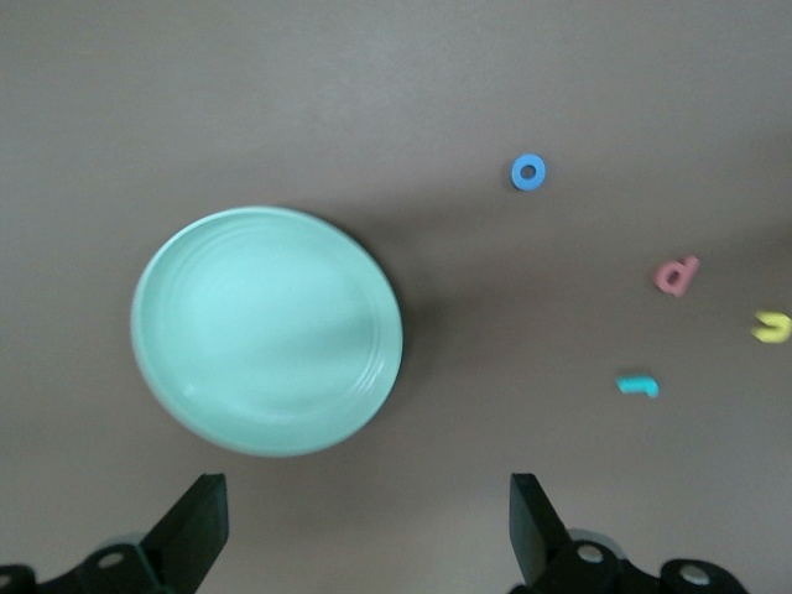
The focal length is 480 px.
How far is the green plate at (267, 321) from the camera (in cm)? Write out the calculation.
Physical span: about 19.7 cm
Opposite edges: (131, 331), (401, 331)
Span in the image = 401 - 131 = 270 px
Depth = focal length * physical span / span in the image = 480 * 19.7 / 270 = 35.0 cm
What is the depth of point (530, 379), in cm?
40.3
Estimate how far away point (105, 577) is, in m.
0.10
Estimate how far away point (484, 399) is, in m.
0.41
